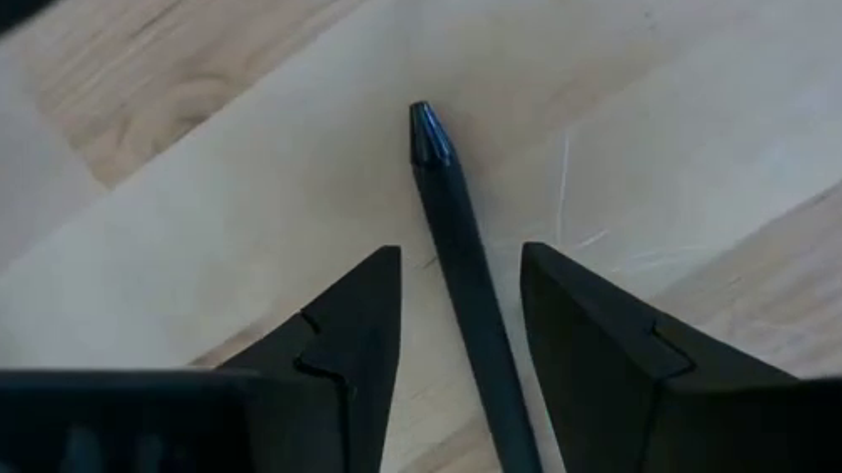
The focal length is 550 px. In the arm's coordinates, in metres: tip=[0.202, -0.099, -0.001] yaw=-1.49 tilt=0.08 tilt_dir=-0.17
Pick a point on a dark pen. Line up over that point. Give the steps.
Dark pen: at (462, 289)
Going straight down, the gripper lands at: (461, 256)
Gap right in the picture ≈ 0.000 m
Gap up in the picture ≈ -0.008 m
Picture right, in the arm's axes = (cos(yaw), sin(yaw)) = (cos(-1.49), sin(-1.49)) = (0.081, -0.997)
Picture up, in the arm's axes = (-sin(yaw), cos(yaw)) = (0.997, 0.081)
Move = gap right × picture right + gap up × picture up = 0.000 × (0.081, -0.997) + (-0.008) × (0.997, 0.081) = (-0.008, -0.001) m
Goal = tip + move = (0.202, -0.099) + (-0.008, -0.001) = (0.194, -0.100) m
Length of the move = √((-0.008)² + (-0.001)²) = 0.008 m
Lined up already (within 0.02 m)? 0.008 < 0.02, so yes
